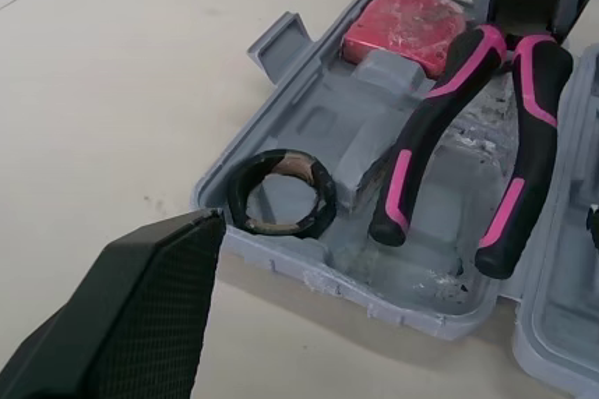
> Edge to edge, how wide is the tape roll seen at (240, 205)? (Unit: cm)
4.2 centimetres
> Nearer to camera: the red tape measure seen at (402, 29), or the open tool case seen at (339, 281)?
the open tool case
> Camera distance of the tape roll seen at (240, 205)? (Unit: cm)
21.2 centimetres
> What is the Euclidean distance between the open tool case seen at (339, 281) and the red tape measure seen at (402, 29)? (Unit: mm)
159 millimetres
